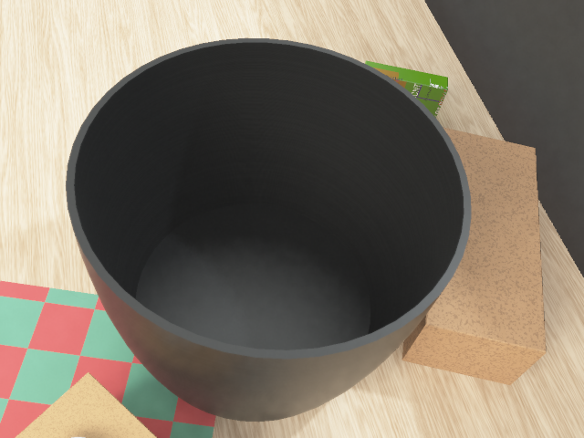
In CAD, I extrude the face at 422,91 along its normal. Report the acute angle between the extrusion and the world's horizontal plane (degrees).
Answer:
0
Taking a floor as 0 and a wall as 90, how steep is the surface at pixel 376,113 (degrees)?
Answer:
87
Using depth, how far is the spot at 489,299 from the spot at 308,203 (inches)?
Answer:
7
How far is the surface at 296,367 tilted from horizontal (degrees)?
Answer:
89
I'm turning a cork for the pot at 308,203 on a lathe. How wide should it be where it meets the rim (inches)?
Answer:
9
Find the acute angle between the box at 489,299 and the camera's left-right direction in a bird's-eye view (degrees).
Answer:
79
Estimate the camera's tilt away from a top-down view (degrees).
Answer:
36
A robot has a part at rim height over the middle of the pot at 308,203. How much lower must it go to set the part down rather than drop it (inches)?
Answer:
7
